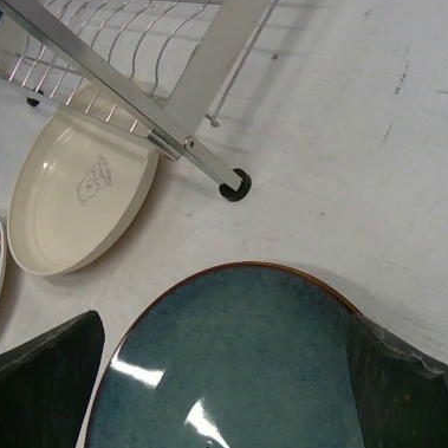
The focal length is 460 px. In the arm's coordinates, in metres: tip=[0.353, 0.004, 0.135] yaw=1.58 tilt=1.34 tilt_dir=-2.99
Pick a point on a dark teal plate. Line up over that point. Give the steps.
Dark teal plate: at (225, 443)
Going straight down, the gripper lands at: (345, 380)
Offset right in the image ≈ -0.077 m
Offset up in the image ≈ -0.027 m
Image right, in the arm's axes = (cos(yaw), sin(yaw)) = (cos(1.58), sin(1.58)) = (-0.009, 1.000)
Image up, in the arm's axes = (-sin(yaw), cos(yaw)) = (-1.000, -0.009)
Move = offset right · image right + offset up · image up = -0.077 · (-0.009, 1.000) + (-0.027) · (-1.000, -0.009) = (0.028, -0.077) m
Target = tip + move = (0.353, 0.004) + (0.028, -0.077) = (0.381, -0.073) m
Distance to move = √(0.028² + (-0.077)²) = 0.082 m
Lined up already (within 0.02 m)? 0.082 ≥ 0.02, so no
